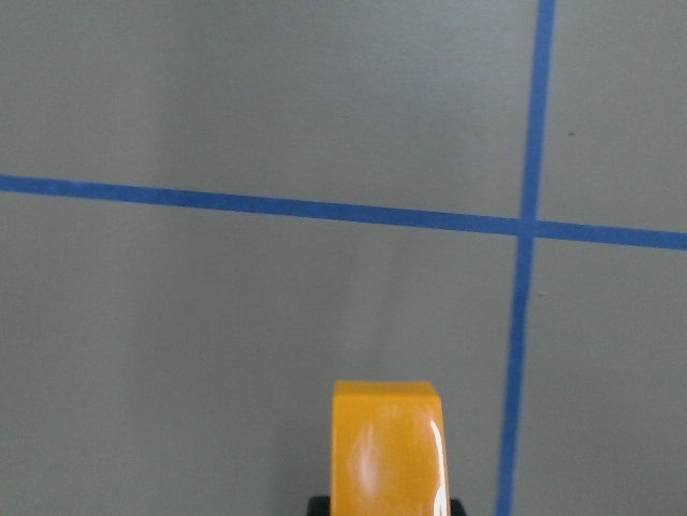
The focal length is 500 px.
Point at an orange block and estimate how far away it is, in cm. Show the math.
Location: (388, 425)
Opposite edges: (332, 448), (444, 448)
Size in pixels = 444 - 332 = 112 px
Actual size ≈ 3.4 cm
Depth = focal length × actual size / size in pixels = 500 × 3.4 / 112 = 15.2 cm
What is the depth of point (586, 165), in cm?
29.0
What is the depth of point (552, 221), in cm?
29.2
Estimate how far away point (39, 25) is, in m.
0.294
